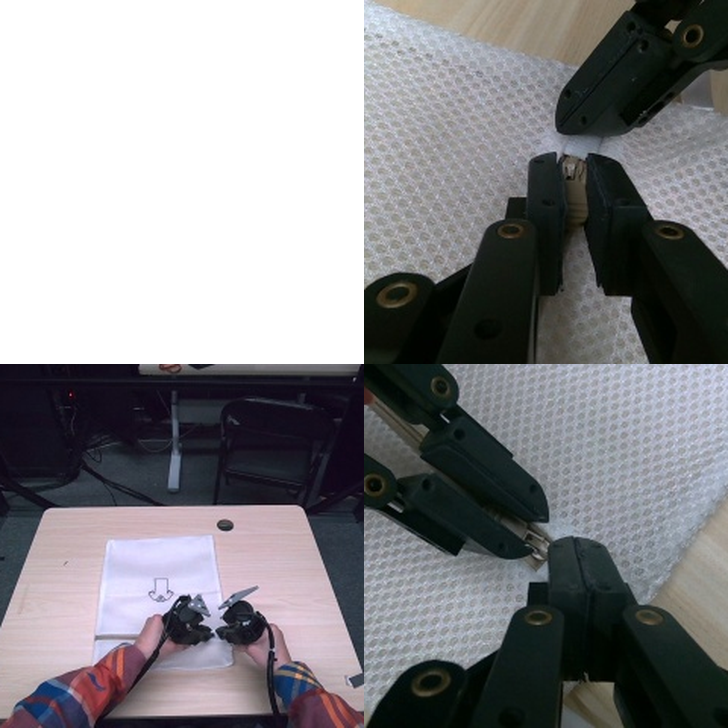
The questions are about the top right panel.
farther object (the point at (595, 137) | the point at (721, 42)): the point at (595, 137)
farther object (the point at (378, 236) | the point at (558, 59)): the point at (558, 59)
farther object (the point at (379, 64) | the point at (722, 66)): the point at (379, 64)
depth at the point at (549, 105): 12.5 cm
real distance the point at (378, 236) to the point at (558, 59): 9.2 cm
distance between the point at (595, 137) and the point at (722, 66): 4.9 cm
